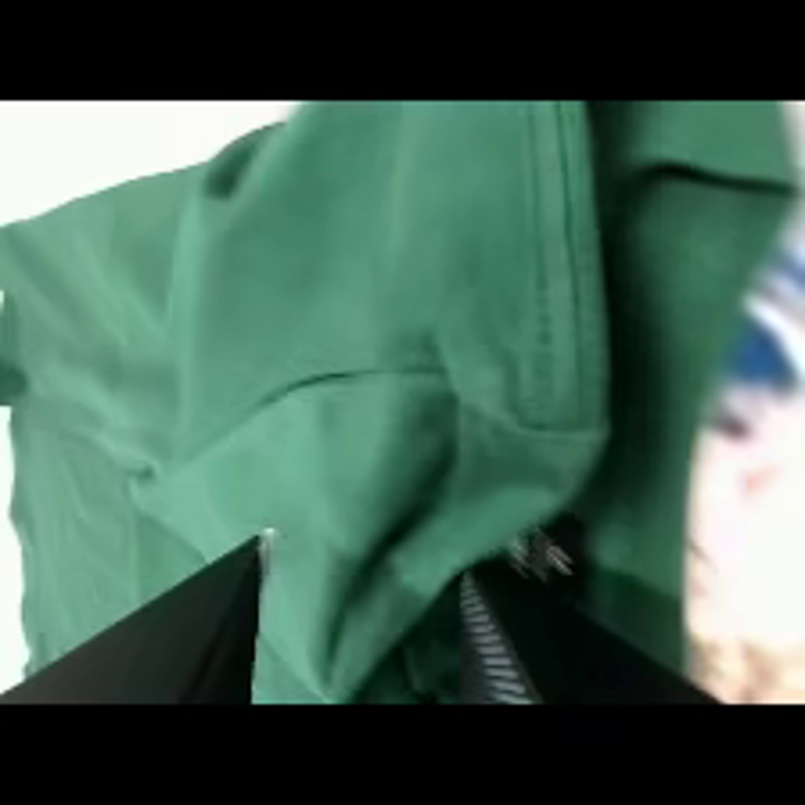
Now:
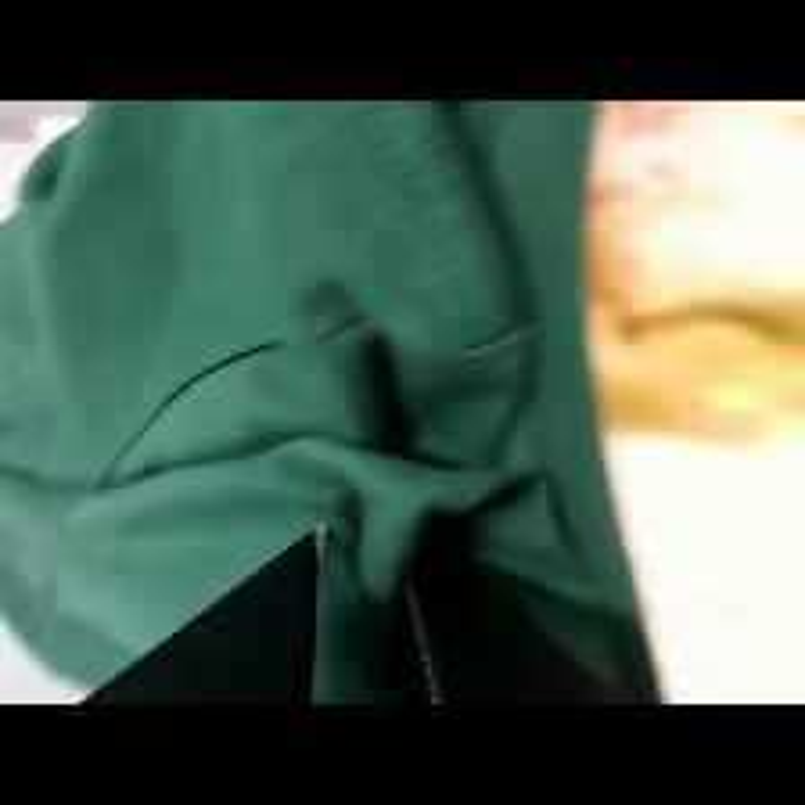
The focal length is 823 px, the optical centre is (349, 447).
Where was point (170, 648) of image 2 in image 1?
on the gripper
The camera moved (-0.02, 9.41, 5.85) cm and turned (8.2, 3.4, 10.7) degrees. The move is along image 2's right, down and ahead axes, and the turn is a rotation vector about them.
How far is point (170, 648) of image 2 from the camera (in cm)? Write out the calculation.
Match in image 1: it moves with the camera, so can't triangulate
Estimated depth ~ 13.5 cm
